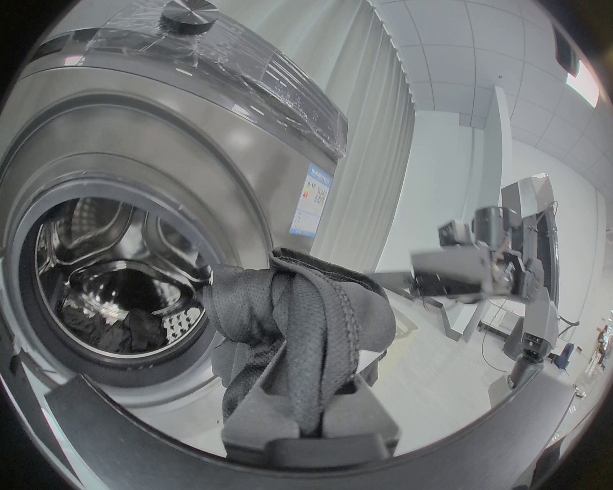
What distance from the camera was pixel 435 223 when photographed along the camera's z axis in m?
1.85

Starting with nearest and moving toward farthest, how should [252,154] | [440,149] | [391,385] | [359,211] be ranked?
[252,154] < [391,385] < [359,211] < [440,149]

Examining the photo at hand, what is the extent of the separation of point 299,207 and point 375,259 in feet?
7.15

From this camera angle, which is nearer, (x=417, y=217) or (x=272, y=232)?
(x=272, y=232)

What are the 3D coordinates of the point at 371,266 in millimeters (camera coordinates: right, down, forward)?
(882, 288, 2124)

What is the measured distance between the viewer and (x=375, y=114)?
102.6cm

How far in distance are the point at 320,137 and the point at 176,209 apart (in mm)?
207

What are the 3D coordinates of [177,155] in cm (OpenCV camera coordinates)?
(-12.1, -8.4, 12.0)

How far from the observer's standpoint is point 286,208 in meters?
0.23

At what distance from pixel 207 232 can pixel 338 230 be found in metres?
1.07

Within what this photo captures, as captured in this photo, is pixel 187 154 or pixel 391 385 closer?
pixel 187 154

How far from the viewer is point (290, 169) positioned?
0.688 feet

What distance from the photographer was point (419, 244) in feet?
6.49

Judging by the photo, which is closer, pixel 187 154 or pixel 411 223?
pixel 187 154

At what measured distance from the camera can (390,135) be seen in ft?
4.37

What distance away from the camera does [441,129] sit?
1670mm

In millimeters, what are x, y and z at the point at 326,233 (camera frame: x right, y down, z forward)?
(133, -69, 1054)

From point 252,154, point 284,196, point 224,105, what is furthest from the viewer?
point 284,196

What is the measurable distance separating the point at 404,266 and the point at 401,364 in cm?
160.1

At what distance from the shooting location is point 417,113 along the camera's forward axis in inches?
72.02

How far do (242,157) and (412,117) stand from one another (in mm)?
2881

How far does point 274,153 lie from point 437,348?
165.1cm

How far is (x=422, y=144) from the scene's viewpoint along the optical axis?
1855mm
